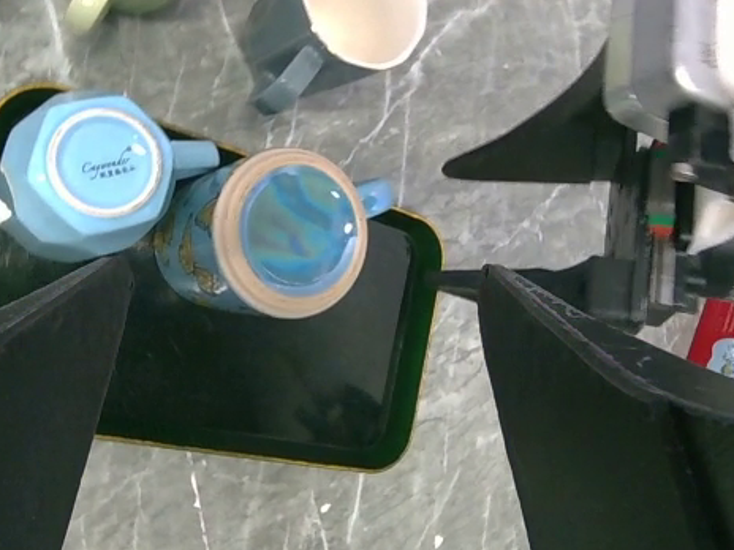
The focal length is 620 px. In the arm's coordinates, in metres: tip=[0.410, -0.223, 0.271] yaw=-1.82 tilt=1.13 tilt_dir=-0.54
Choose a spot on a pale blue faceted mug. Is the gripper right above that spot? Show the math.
Pale blue faceted mug: pixel (90, 173)
Going straight down, the gripper lands at: (99, 288)
Error right in the picture ≈ -0.027 m
Error up in the picture ≈ 0.046 m
Picture right, in the arm's axes = (cos(yaw), sin(yaw)) = (cos(-1.82), sin(-1.82)) = (-0.247, -0.969)
Picture up, in the arm's axes = (-sin(yaw), cos(yaw)) = (0.969, -0.247)
Move = error right × picture right + error up × picture up = -0.027 × (-0.247, -0.969) + 0.046 × (0.969, -0.247) = (0.051, 0.015) m
Target = tip + move = (0.410, -0.223) + (0.051, 0.015) = (0.461, -0.208) m
Length of the move = √(0.051² + 0.015²) = 0.053 m
Lined up (within 0.02 m)? 0.053 ≥ 0.02, so no
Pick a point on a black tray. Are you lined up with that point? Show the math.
Black tray: pixel (296, 402)
Going straight down, the gripper lands at: (99, 288)
Error right in the picture ≈ 0.133 m
Error up in the picture ≈ -0.073 m
Picture right, in the arm's axes = (cos(yaw), sin(yaw)) = (cos(-1.82), sin(-1.82)) = (-0.247, -0.969)
Picture up, in the arm's axes = (-sin(yaw), cos(yaw)) = (0.969, -0.247)
Move = error right × picture right + error up × picture up = 0.133 × (-0.247, -0.969) + (-0.073) × (0.969, -0.247) = (-0.104, -0.111) m
Target = tip + move = (0.410, -0.223) + (-0.104, -0.111) = (0.306, -0.334) m
Length of the move = √((-0.104)² + (-0.111)²) = 0.152 m
Lined up (within 0.02 m)? 0.152 ≥ 0.02, so no
